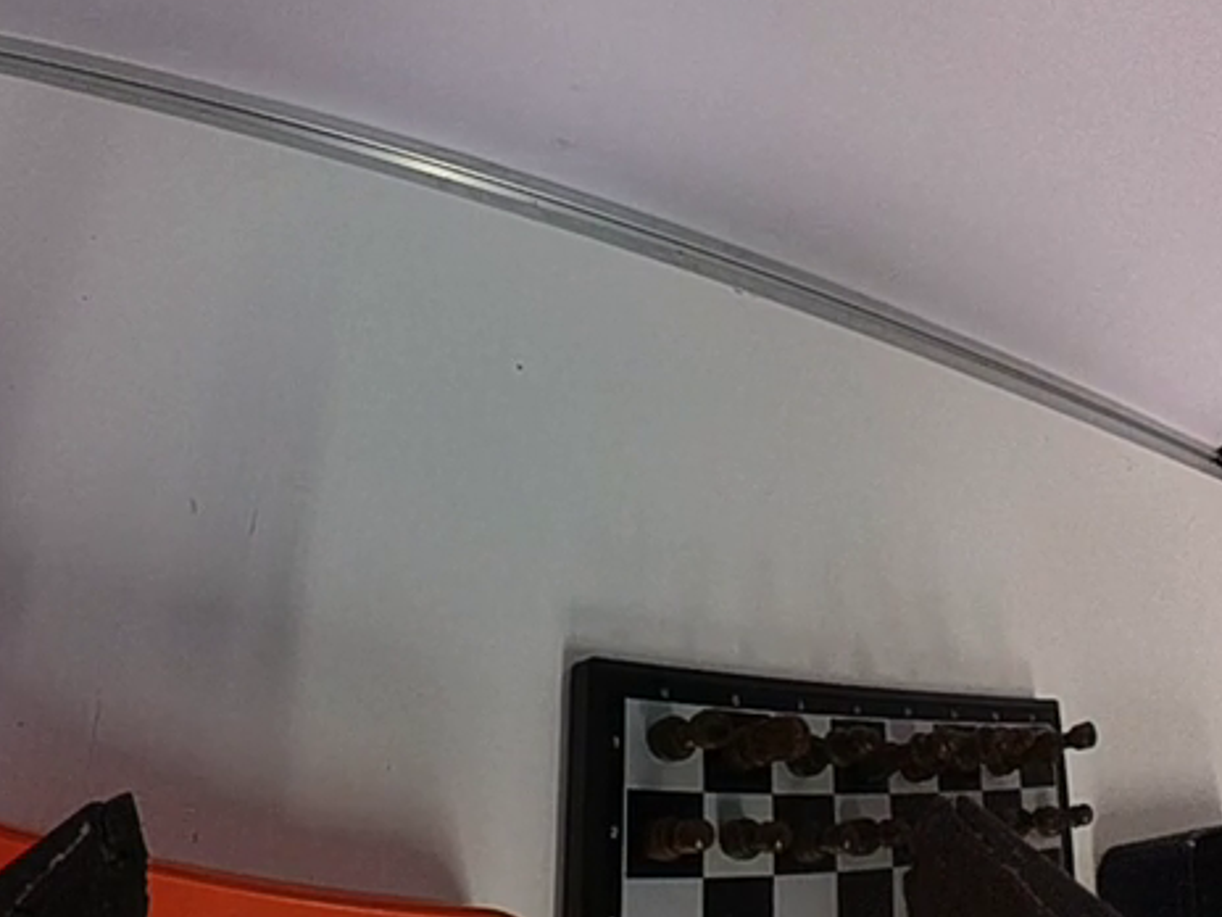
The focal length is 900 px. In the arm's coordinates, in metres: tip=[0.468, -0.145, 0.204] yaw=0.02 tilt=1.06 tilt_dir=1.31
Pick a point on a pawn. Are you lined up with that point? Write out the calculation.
Pawn: pixel (672, 836)
Where the gripper would land if it went straight down: (285, 879)
Gap right in the image ≈ 0.129 m
Gap up in the image ≈ 0.018 m
Image right, in the arm's axes = (cos(yaw), sin(yaw)) = (cos(0.02), sin(0.02)) = (1.000, 0.020)
Image up, in the arm's axes = (-sin(yaw), cos(yaw)) = (-0.020, 1.000)
Move = gap right * image right + gap up * image up = 0.129 * (1.000, 0.020) + 0.018 * (-0.020, 1.000) = (0.129, 0.021) m
Target = tip + move = (0.468, -0.145) + (0.129, 0.021) = (0.597, -0.124) m
Distance to move = sqrt(0.129^2 + 0.021^2) = 0.131 m
Lined up (within 0.02 m)? 0.131 >= 0.02, so no
